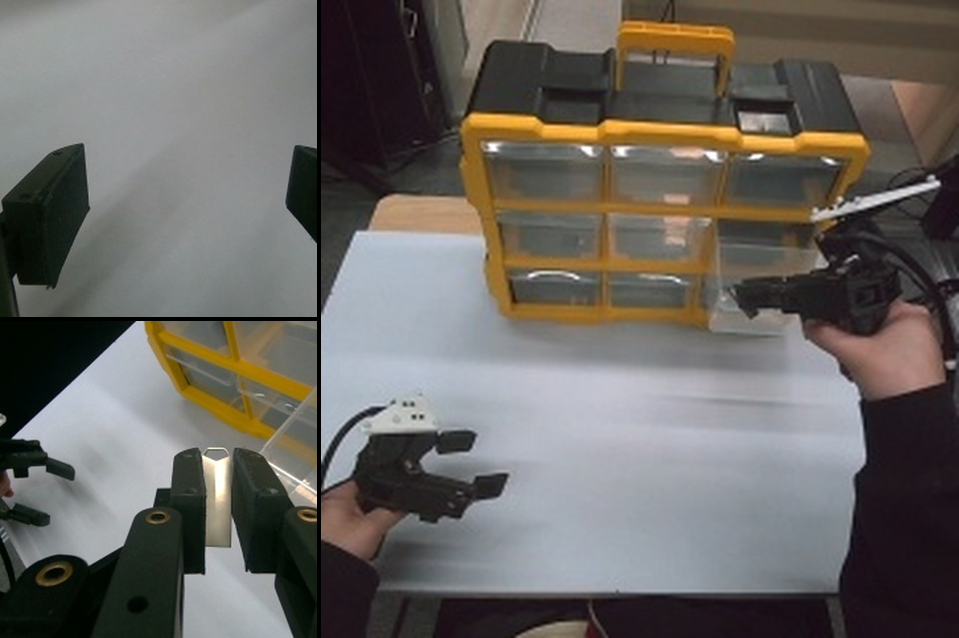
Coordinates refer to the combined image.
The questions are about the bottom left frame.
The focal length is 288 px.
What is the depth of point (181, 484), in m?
0.084
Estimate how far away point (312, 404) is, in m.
0.166
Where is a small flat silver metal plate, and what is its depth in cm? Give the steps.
Location: (218, 500)
Edge pixels: (217, 447), (217, 546)
Apparent span = 546 - 447 = 99 px
Physical span ≈ 3.3 cm
Distance from the camera = focal length · physical span / apparent span = 288 · 3.3 / 99 = 9.6 cm
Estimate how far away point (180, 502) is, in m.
0.079
